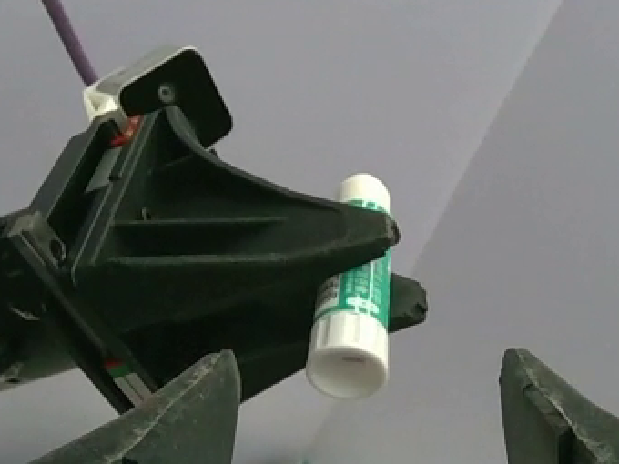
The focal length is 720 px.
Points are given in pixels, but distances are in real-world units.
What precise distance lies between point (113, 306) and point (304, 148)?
1.924ft

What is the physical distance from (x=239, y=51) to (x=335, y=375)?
550 millimetres

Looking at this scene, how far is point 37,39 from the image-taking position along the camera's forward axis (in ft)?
1.955

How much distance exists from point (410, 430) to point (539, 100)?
0.442m

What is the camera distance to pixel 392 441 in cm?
92.0

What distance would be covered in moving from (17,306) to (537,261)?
2.199 ft

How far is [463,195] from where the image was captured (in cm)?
90.3

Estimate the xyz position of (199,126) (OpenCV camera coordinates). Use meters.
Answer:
(-0.046, -0.044, 0.313)

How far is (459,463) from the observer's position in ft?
2.722

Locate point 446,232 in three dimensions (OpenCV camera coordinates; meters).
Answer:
(0.179, 0.000, 0.914)

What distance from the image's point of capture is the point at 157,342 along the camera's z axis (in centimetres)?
21.3

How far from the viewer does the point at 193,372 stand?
0.132 m

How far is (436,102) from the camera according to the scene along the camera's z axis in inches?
32.44

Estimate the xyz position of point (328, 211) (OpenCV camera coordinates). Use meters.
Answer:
(0.006, -0.005, 0.200)

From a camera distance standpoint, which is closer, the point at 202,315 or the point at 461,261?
the point at 202,315

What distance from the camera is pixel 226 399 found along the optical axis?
5.38 inches

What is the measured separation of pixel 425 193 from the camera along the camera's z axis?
0.889 metres

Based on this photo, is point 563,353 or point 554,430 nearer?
point 554,430

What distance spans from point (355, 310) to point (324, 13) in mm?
573

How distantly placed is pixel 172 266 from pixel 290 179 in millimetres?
595

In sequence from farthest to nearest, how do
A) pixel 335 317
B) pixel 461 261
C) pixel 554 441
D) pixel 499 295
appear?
pixel 461 261, pixel 499 295, pixel 335 317, pixel 554 441

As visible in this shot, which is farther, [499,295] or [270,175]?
[499,295]

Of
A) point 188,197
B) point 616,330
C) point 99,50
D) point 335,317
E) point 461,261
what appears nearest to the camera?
point 335,317
